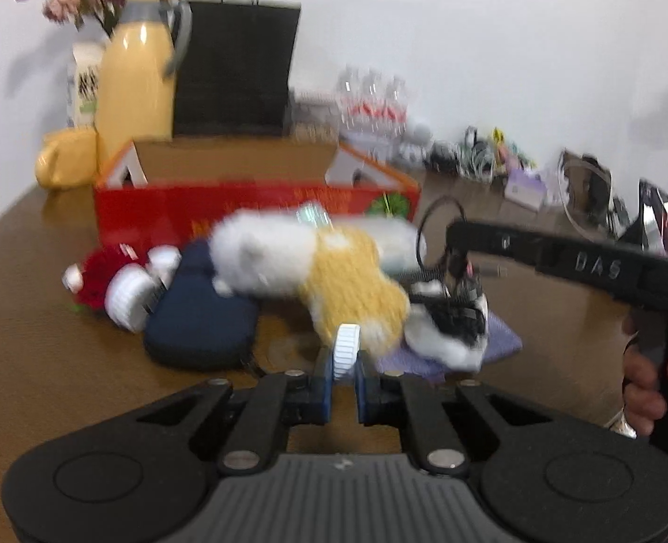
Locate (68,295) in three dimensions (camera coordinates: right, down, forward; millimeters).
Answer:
(-215, 19, 224)

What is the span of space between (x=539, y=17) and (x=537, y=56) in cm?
14.4

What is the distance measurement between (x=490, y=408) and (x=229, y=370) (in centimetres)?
16.0

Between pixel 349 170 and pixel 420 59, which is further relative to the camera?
pixel 420 59

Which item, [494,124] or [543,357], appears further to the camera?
[494,124]

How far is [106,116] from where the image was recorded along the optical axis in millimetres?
429

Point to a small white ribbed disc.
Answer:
[348,340]

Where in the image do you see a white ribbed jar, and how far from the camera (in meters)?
(126, 296), 0.192 meters

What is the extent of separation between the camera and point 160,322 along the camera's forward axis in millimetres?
189

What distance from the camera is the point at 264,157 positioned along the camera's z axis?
50.5cm

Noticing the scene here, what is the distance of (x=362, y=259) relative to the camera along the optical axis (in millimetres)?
219

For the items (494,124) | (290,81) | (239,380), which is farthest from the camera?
(494,124)

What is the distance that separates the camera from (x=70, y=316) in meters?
0.20

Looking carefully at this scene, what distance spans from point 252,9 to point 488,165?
2.403ft

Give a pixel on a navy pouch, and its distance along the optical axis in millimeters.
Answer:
(202, 319), 198 millimeters

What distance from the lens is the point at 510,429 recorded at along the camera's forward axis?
0.212 feet

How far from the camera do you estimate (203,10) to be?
0.50 meters

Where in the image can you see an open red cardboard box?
(241, 196)

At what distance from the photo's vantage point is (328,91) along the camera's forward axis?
2.514 feet

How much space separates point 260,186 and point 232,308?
0.13m

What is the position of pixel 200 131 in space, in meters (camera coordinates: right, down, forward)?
(-0.265, -0.276, 0.621)

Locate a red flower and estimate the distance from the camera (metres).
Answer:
(96, 282), 0.200 metres
